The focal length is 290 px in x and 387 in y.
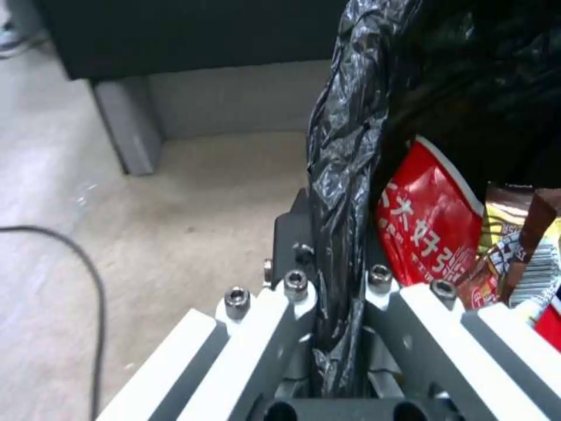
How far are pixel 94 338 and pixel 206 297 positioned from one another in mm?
177

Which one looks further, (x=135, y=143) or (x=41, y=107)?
(x=41, y=107)

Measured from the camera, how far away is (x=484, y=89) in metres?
0.175

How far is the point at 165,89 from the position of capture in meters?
0.677

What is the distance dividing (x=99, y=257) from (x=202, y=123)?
1.111 ft

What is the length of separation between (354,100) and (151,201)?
58.6 centimetres

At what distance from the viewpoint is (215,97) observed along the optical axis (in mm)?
693

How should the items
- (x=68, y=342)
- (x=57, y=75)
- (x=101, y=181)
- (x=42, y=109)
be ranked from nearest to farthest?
(x=68, y=342) < (x=101, y=181) < (x=42, y=109) < (x=57, y=75)

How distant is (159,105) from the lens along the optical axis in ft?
2.296

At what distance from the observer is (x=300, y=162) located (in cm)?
66.5

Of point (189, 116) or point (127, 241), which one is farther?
point (189, 116)

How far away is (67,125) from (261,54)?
0.644 meters

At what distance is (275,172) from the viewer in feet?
2.119

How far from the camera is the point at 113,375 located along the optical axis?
0.404 metres

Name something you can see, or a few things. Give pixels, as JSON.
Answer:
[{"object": "black liner", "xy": [339, 175]}]

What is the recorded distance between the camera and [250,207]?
0.587 meters

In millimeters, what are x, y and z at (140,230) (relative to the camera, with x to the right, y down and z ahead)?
(-276, 27, 564)

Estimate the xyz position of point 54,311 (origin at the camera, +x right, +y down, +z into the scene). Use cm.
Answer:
(-37.6, 12.5, 46.8)
